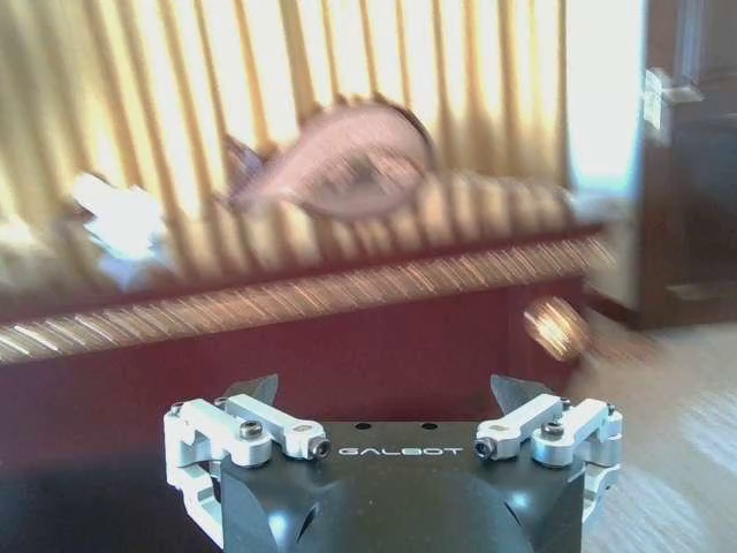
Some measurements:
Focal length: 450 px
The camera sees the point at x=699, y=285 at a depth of 5.5 ft.
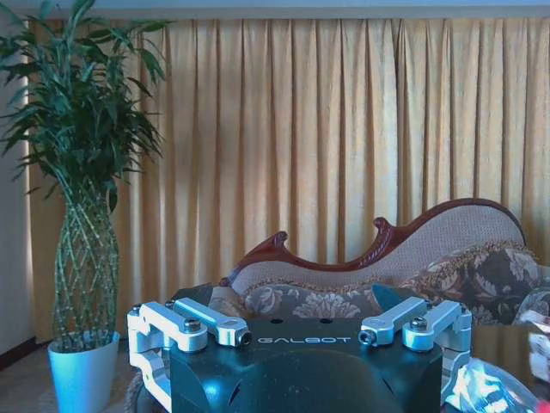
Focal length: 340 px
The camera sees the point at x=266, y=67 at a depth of 7.9 ft.
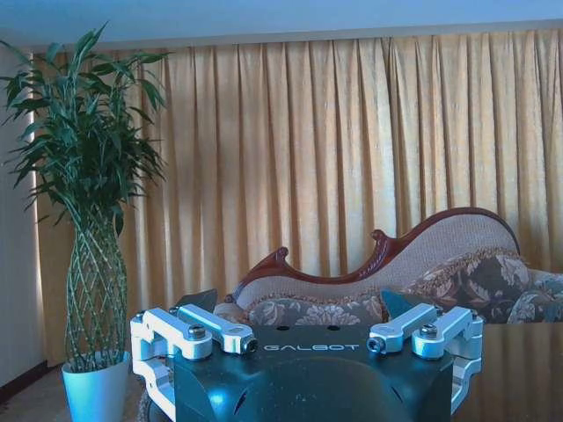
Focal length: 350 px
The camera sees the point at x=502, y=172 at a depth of 8.4 ft.
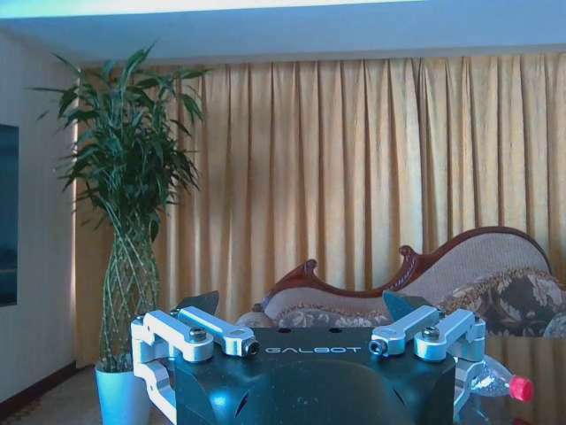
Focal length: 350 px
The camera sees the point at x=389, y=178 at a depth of 8.4 ft.
